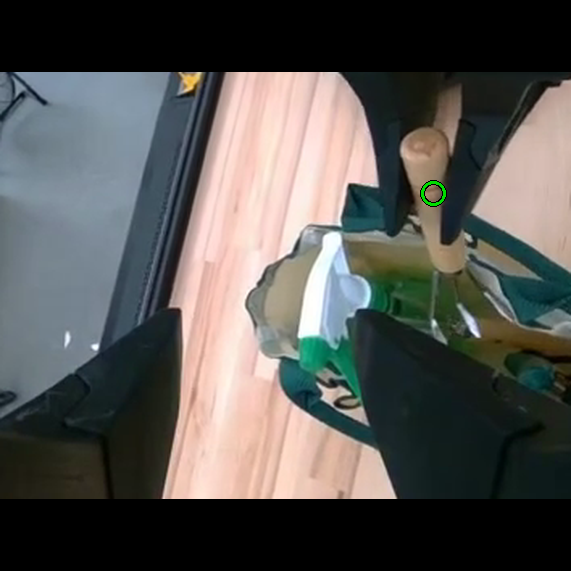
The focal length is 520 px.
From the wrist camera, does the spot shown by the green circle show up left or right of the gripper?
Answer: Right
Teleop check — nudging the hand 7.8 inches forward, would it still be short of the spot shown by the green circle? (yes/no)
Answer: No
